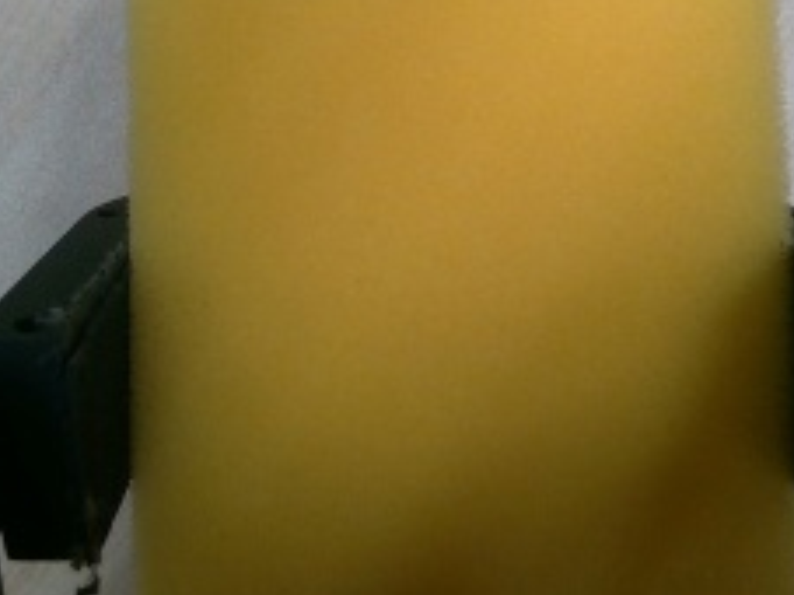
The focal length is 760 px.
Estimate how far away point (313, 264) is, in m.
0.072
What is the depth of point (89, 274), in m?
0.074
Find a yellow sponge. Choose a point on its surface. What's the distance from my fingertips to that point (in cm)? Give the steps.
Where the fingertips would meet: at (439, 236), depth ≈ 11.4 cm
Yellow sponge: at (456, 225), depth ≈ 7.2 cm
Ahead = object depth - fingertip depth = 7.2 - 11.4 = -4.2 cm
Right of the fingertips ≈ -0.2 cm
Down from the fingertips ≈ -0.4 cm
Straight-line distance = √(ahead² + right² + down²) = √((-4.2)² + (-0.2)² + (-0.4)²) = 4.2 cm
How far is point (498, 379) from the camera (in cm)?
7.2
